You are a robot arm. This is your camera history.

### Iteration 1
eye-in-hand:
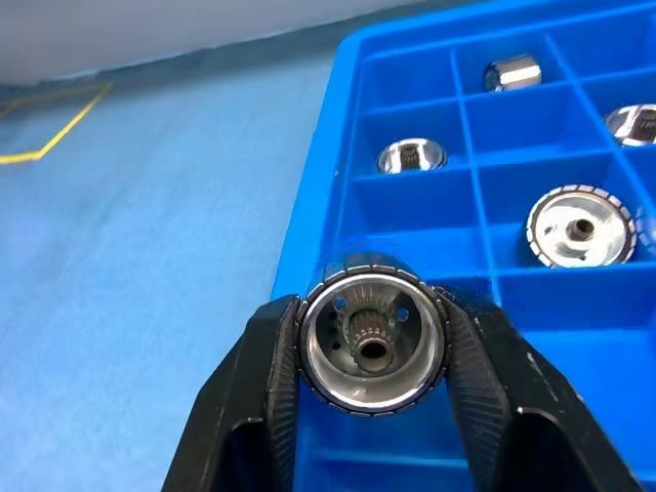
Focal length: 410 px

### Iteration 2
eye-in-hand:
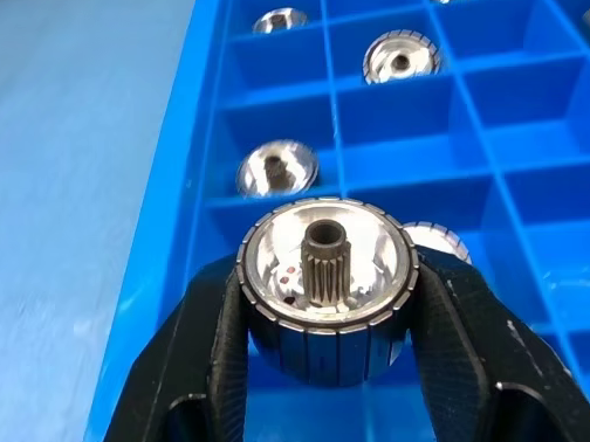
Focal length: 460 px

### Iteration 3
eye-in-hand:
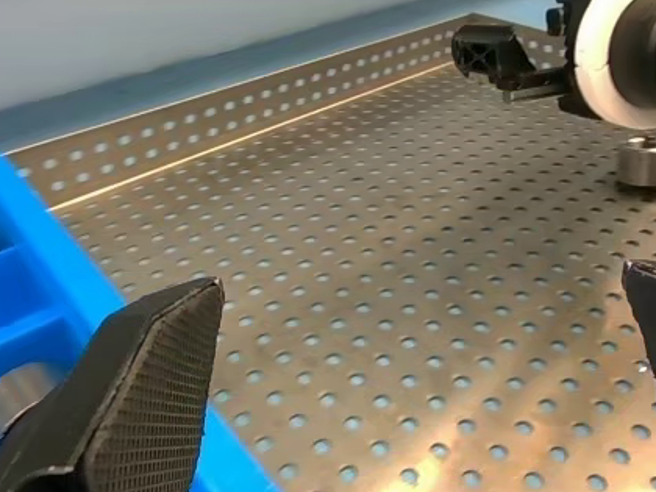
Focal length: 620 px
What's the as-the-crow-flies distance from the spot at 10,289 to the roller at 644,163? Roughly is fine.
about 0.32 m
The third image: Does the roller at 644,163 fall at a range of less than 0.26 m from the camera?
no
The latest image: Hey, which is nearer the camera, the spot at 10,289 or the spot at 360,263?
the spot at 10,289
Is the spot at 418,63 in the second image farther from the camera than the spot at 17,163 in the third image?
no
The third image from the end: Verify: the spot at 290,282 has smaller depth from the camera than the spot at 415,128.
yes
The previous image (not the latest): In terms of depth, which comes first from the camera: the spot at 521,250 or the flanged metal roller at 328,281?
the flanged metal roller at 328,281
